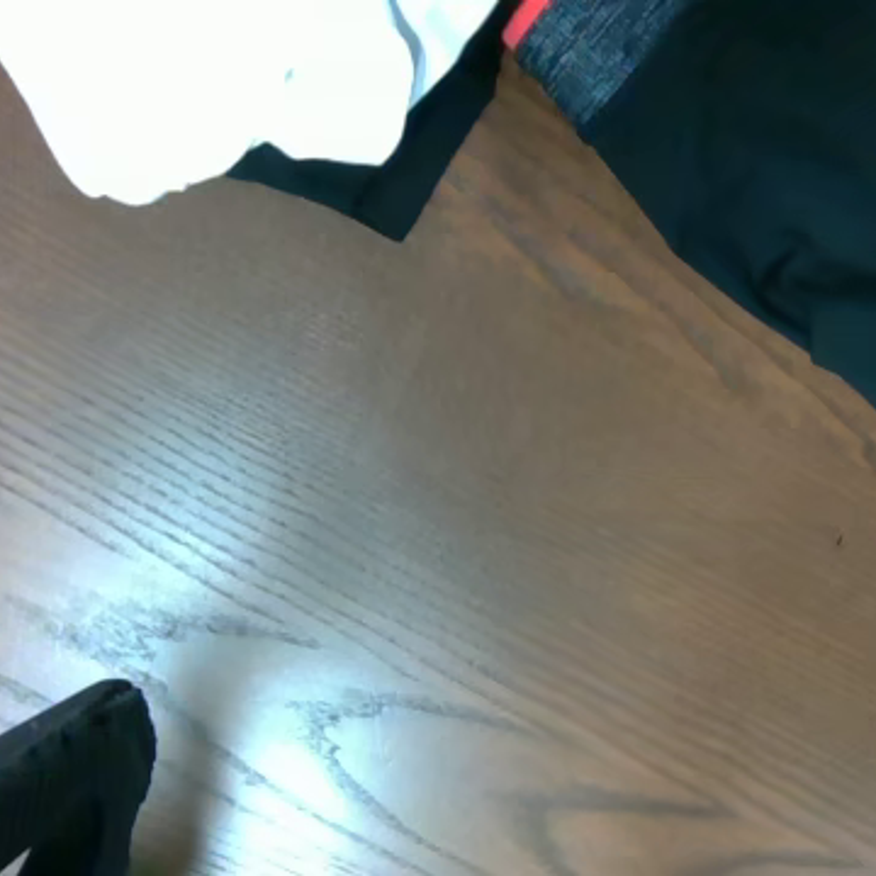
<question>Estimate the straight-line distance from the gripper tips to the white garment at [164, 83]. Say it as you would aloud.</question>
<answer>two hundred forty-one millimetres</answer>
